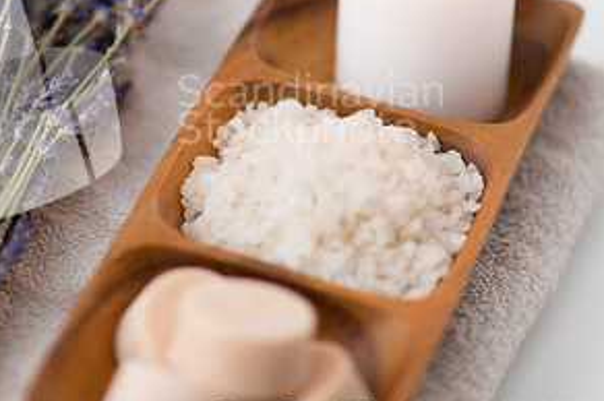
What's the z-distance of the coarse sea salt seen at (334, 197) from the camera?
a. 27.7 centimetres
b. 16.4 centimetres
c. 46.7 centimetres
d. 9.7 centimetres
c. 46.7 centimetres
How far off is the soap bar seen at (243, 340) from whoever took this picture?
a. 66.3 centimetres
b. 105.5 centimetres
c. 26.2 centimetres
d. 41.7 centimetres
d. 41.7 centimetres
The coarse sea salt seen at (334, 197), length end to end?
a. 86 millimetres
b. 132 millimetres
a. 86 millimetres
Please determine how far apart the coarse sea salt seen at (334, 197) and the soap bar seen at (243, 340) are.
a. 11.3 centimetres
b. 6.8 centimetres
b. 6.8 centimetres
